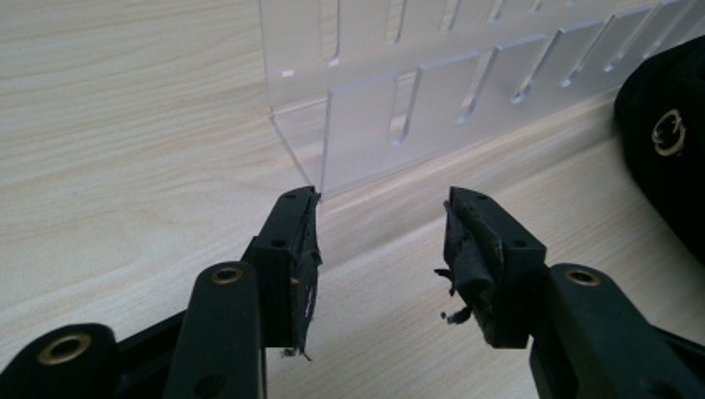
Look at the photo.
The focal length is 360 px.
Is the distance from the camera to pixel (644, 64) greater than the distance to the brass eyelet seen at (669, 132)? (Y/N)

Y.

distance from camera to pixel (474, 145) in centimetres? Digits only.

21

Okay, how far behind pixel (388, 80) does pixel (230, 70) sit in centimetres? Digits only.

10

